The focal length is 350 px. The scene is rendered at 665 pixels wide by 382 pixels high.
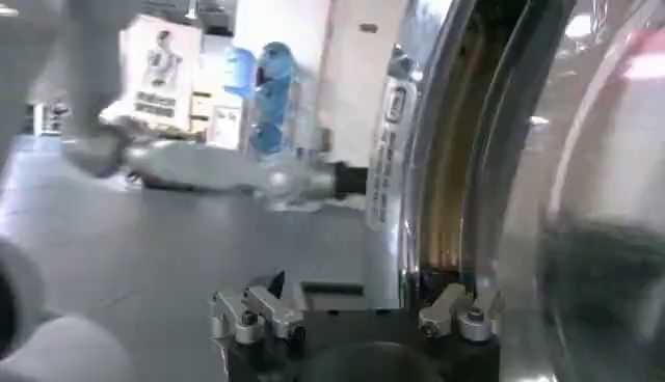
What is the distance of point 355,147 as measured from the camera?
3512 millimetres
